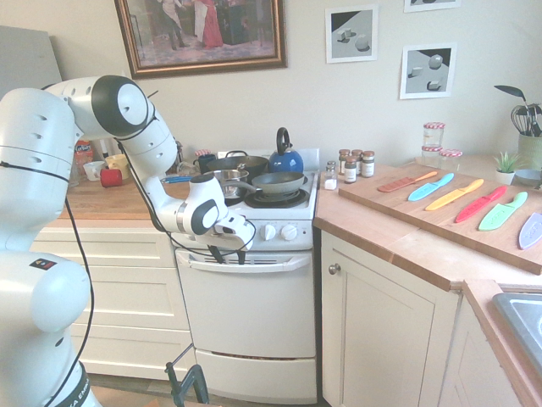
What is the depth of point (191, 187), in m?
0.910
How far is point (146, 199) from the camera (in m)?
0.868
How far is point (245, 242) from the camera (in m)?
1.006
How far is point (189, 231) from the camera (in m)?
0.889
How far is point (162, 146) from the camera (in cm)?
71.3
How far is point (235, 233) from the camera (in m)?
0.986
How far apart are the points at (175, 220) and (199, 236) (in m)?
0.216
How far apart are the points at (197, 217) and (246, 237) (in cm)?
20.0
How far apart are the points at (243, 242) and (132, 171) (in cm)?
37.9
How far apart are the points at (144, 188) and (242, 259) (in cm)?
41.0
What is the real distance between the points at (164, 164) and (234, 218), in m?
0.318
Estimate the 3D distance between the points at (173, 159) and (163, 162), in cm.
2.7
